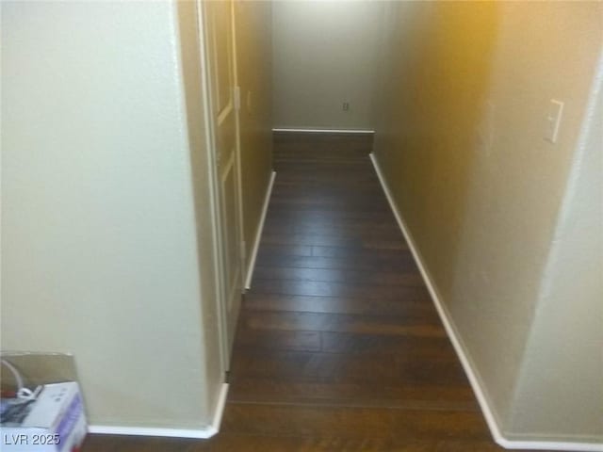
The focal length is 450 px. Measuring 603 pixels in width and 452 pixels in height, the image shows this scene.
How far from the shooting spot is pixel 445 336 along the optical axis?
218 centimetres

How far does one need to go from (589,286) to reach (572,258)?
12 cm

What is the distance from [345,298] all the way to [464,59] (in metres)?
1.32

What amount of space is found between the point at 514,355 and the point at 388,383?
541 mm

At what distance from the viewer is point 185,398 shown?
5.14ft

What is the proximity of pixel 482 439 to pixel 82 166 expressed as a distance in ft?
5.27

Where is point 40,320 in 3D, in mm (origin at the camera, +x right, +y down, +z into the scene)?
(-834, 302, 1450)

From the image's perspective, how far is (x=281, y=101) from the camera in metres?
6.05

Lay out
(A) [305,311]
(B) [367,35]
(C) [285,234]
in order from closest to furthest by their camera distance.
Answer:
(A) [305,311] < (C) [285,234] < (B) [367,35]

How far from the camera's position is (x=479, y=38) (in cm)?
195

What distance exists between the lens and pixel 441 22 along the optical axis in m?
2.55

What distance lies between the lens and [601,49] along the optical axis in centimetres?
111

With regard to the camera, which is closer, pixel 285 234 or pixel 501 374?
pixel 501 374

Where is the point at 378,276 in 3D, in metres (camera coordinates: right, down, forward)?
(0.45, 0.30, 2.69)

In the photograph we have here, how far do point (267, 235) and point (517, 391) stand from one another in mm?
1927

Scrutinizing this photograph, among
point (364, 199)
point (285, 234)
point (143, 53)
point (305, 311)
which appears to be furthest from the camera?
point (364, 199)

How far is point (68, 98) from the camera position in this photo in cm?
117

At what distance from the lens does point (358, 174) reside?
14.7ft

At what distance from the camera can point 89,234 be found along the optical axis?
1.32 m

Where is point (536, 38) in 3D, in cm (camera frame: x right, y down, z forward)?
(74, -59, 143)

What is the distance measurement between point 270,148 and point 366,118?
7.80 ft

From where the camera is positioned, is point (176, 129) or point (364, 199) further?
point (364, 199)

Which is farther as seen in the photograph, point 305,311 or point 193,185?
point 305,311
